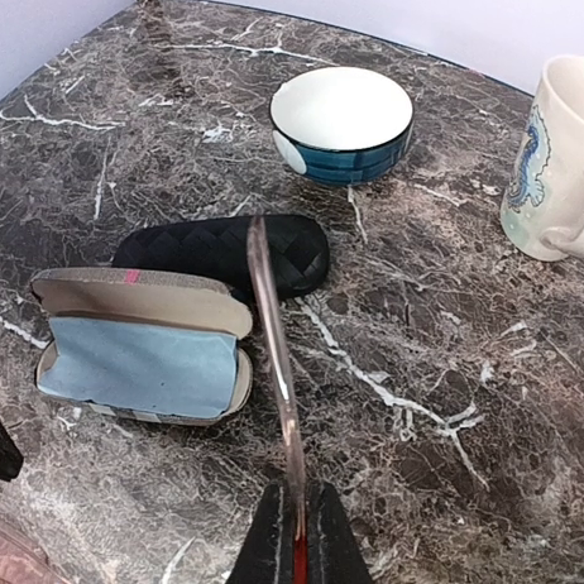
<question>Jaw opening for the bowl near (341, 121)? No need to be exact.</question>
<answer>Probably around 10 centimeters.</answer>
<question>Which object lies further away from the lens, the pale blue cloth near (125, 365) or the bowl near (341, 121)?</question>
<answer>I think the bowl.</answer>
